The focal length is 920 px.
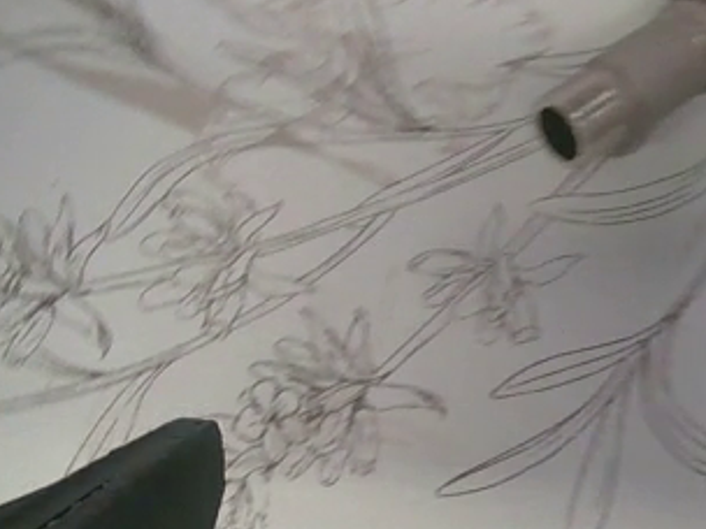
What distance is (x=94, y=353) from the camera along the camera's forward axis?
26.9 cm

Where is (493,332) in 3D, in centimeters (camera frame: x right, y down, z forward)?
(3.8, 1.8, 24.3)

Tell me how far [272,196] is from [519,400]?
3.64 inches

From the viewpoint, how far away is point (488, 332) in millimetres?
243

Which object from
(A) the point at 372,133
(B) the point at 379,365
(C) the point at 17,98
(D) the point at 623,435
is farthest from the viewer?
(C) the point at 17,98

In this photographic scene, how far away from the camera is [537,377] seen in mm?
237

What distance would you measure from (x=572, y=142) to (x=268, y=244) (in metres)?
0.09

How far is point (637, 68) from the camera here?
0.709 feet

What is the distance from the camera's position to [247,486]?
0.810 ft

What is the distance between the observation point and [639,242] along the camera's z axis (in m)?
0.24

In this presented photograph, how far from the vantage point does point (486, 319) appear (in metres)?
0.24

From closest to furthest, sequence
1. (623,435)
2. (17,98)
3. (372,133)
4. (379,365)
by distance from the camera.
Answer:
(623,435) → (379,365) → (372,133) → (17,98)

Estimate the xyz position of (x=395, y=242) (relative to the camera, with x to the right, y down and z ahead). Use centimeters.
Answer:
(1.2, -0.6, 25.7)

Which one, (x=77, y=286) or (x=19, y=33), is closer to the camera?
(x=77, y=286)

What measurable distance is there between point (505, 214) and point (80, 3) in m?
0.15

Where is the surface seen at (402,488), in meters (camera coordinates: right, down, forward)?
(0.013, 0.059, 0.237)

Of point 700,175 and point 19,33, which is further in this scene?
point 19,33

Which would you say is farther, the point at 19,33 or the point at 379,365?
the point at 19,33

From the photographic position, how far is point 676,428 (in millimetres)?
224

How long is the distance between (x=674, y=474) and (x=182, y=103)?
0.18 m

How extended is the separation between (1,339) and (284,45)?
119mm

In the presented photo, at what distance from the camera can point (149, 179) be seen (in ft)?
0.92

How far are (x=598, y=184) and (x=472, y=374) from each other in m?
0.06
